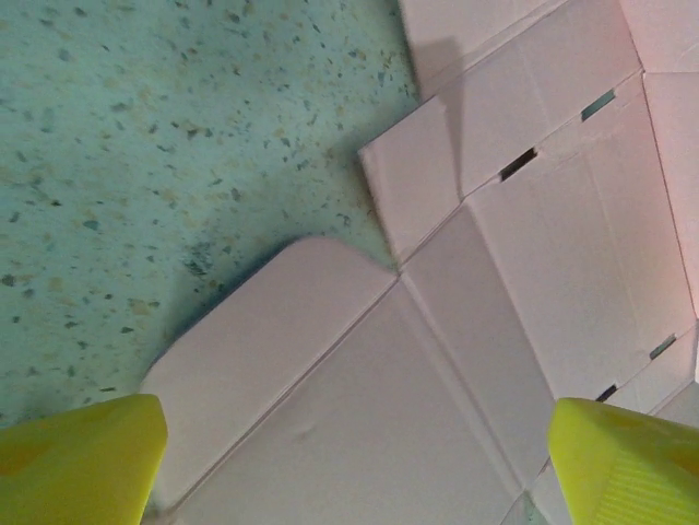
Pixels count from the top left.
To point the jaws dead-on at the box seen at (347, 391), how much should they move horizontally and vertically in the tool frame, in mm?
left: 3mm, down: 31mm
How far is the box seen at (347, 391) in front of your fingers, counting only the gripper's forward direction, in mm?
40mm
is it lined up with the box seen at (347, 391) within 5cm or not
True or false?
true
